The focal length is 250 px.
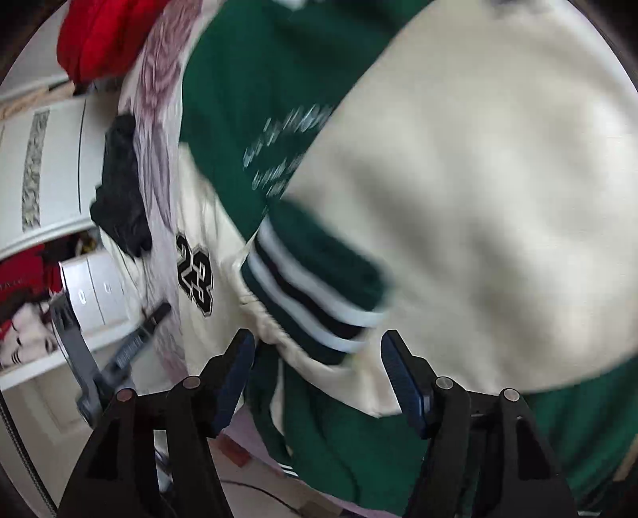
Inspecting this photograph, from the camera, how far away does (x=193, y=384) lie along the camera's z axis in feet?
0.22

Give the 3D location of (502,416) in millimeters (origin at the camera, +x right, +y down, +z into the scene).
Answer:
(56, 44, 47)

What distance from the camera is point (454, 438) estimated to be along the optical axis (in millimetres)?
45

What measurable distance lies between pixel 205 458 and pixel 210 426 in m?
0.02

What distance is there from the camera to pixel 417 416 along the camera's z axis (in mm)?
63

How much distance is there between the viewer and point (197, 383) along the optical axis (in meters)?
0.07

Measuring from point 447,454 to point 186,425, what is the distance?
0.07 m

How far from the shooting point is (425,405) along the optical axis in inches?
2.47

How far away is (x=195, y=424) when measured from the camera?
0.174 ft

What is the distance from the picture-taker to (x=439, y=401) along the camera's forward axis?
62 millimetres

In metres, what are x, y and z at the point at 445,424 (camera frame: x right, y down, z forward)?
(0.035, 0.042, 0.051)

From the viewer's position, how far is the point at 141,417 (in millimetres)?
52

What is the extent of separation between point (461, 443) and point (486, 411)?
0.065 ft

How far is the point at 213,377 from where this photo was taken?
0.07m

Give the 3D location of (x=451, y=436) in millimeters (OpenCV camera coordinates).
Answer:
(35, 43, 46)
